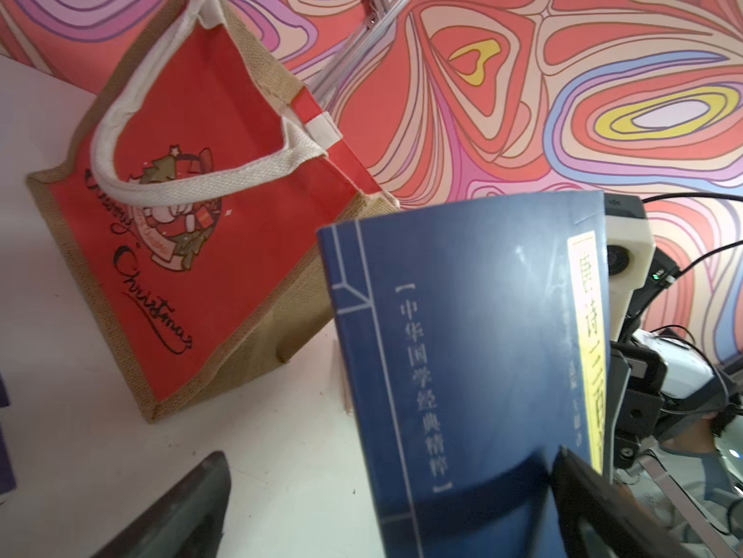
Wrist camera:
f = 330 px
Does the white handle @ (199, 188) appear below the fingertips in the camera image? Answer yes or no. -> No
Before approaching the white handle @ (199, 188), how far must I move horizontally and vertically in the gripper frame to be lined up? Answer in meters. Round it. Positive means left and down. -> (0.12, -0.05)
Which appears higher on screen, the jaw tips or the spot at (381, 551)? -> The jaw tips
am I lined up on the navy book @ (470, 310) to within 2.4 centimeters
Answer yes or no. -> No
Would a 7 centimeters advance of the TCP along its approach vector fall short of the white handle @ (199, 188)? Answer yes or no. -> Yes
